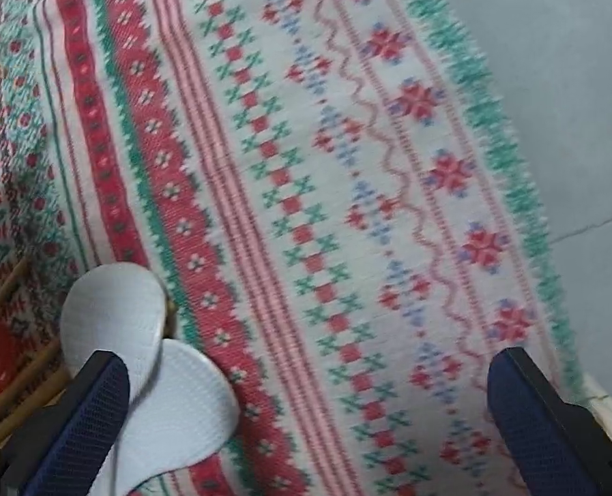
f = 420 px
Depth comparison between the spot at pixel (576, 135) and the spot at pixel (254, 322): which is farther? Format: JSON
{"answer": "spot at pixel (576, 135)"}
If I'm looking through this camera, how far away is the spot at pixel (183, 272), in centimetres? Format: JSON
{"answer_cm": 18.7}
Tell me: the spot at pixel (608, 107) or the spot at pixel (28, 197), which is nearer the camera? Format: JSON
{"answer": "spot at pixel (28, 197)"}
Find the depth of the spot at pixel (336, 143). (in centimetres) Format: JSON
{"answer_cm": 17.9}
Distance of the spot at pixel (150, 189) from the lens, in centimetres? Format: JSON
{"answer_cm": 19.2}
